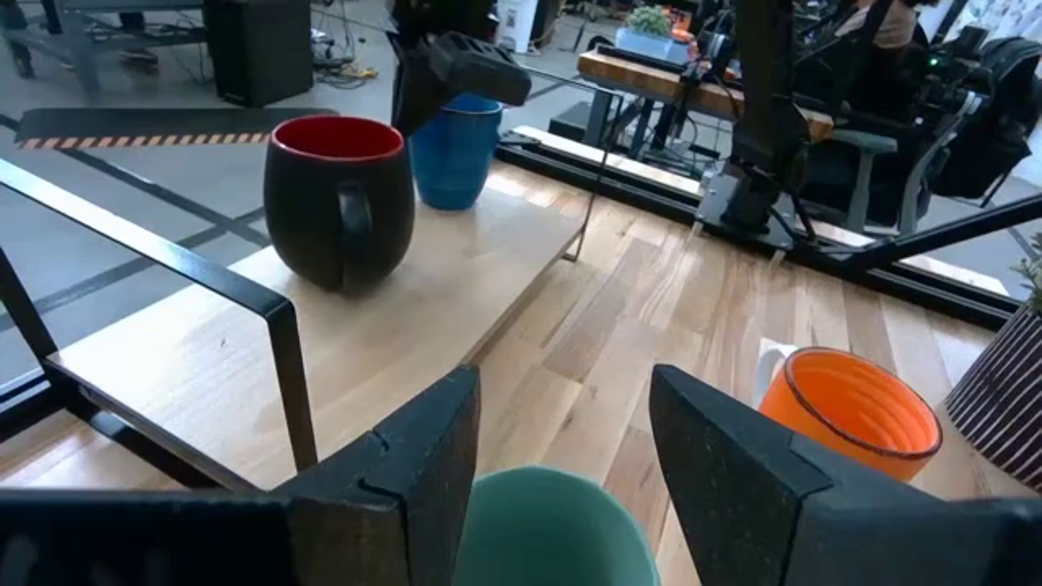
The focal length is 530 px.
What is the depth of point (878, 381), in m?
0.33
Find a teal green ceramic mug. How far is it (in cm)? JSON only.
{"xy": [551, 534], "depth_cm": 23.9}
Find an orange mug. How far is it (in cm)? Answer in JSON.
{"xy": [834, 397], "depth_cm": 34.0}
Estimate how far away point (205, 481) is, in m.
0.30
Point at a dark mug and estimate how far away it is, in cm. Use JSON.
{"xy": [337, 173], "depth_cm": 32.6}
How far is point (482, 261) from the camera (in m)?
0.46
